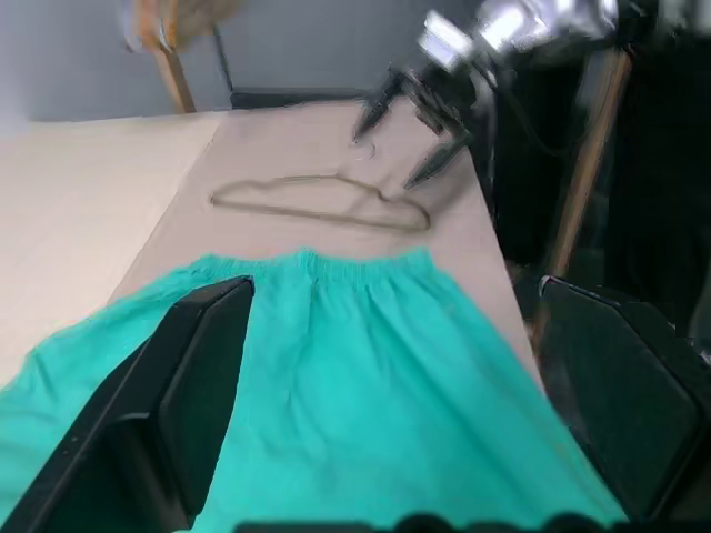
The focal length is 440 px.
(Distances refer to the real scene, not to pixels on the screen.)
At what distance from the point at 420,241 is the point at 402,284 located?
86 millimetres

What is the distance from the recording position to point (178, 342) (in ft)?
0.230

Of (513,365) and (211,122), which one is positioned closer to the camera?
(513,365)

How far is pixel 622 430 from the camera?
76mm

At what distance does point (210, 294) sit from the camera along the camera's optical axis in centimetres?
8.6

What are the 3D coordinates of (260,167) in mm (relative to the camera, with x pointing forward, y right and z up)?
(591, -125, 137)

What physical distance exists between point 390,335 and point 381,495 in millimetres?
115

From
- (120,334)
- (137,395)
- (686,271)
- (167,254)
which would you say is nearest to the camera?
(137,395)

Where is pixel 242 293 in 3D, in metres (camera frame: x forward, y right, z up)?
(0.096, -0.024, -0.006)

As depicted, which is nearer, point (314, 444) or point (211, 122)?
point (314, 444)

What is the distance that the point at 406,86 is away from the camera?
38.9 cm

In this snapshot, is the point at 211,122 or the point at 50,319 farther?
the point at 211,122

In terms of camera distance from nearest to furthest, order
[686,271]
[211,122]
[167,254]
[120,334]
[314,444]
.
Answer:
1. [314,444]
2. [120,334]
3. [167,254]
4. [211,122]
5. [686,271]

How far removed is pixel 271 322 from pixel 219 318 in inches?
10.44

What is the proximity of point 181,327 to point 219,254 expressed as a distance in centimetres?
39.8

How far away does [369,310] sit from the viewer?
359 millimetres

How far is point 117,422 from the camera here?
0.059 m

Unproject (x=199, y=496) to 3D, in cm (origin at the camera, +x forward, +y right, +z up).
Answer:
(7.3, -2.6, -3.9)

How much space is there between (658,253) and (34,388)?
103.4 centimetres

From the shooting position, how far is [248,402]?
11.84 inches

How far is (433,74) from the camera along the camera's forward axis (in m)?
0.371

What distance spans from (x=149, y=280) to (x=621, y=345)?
43.7cm

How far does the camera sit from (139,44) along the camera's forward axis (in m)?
0.635
